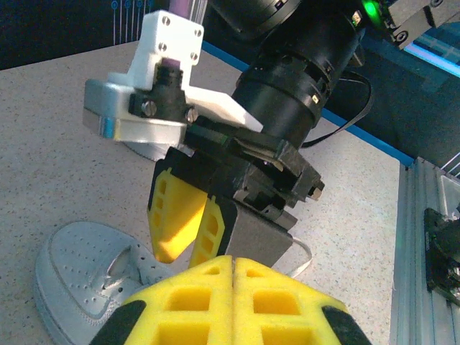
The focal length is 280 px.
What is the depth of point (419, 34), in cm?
15.4
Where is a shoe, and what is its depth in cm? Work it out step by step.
Pixel: (91, 266)
Edge pixels: (40, 314), (133, 238)
Span in pixels = sqrt((133 - 40)^2 + (314 - 238)^2) = 120 px
True span ≈ 10.0 cm
Distance from the camera = focal length * true span / span in pixels = 280 * 10.0 / 120 = 23.3 cm
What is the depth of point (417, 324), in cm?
36.8
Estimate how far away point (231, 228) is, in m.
0.136
